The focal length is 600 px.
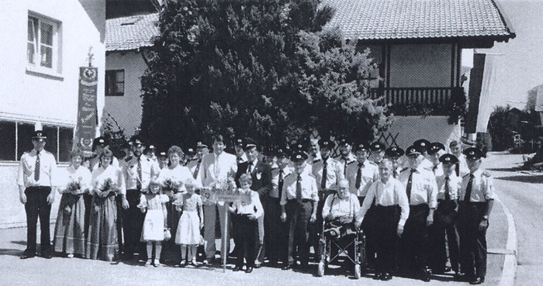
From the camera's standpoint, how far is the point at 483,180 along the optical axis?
30.7 ft

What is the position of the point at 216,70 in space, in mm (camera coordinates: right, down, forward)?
(-1276, -1701, 14031)

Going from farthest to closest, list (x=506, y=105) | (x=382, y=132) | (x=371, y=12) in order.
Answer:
(x=506, y=105) > (x=371, y=12) > (x=382, y=132)

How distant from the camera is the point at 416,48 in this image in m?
23.6

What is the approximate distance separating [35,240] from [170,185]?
2.68 metres

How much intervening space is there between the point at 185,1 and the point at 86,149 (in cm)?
493

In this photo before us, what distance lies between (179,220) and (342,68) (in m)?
6.63

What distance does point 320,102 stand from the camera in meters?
14.4

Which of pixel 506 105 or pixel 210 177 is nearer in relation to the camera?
pixel 210 177

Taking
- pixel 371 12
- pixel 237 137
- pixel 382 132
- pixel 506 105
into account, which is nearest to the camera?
pixel 237 137

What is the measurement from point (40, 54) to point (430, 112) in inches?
549

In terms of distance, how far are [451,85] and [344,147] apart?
531 inches

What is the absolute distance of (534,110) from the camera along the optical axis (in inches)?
2489

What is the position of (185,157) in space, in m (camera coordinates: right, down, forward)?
(-1.76, 0.30, 12.34)

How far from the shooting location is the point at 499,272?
396 inches

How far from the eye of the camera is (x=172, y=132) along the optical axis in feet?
49.6

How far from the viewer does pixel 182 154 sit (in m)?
11.2

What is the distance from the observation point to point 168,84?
15172 mm

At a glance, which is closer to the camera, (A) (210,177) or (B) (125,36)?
(A) (210,177)

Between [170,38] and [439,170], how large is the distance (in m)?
8.18

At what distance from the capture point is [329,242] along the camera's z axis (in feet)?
32.3

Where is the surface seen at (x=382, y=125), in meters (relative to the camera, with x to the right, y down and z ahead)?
(3.28, -0.53, 17.73)

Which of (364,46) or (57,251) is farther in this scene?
(364,46)
